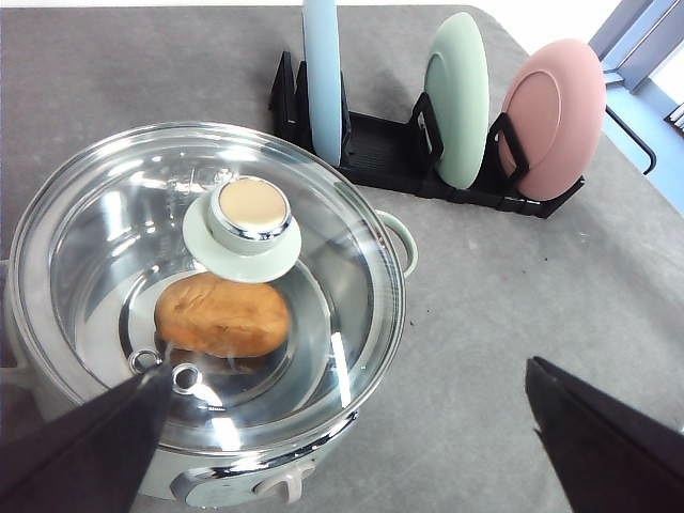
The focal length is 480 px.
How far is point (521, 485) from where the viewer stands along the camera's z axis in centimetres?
45.5

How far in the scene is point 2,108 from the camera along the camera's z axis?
1.578 ft

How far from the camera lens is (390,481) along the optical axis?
41.5cm

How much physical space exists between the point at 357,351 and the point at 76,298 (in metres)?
0.191

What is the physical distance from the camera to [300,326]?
1.391 feet

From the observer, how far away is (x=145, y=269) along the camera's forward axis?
1.293 feet

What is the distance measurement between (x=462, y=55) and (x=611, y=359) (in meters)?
0.402

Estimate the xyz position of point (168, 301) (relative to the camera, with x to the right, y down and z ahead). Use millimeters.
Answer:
(-131, 32, 340)

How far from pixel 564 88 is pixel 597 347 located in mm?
312

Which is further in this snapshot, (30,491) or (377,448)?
(377,448)

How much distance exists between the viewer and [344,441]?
420mm

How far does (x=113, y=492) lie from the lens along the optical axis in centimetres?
9.3

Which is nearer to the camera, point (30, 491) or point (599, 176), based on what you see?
point (30, 491)

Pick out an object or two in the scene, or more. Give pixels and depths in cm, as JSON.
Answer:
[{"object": "pink plate", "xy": [552, 119], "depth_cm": 57.4}, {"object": "orange-brown potato", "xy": [221, 314], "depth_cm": 33.8}]

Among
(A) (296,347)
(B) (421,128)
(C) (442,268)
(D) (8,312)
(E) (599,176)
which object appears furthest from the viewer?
(E) (599,176)

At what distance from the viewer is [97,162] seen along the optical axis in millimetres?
323

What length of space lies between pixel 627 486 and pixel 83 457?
0.305ft

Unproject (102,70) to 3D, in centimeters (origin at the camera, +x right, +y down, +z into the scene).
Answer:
(-29.1, -21.3, 55.9)
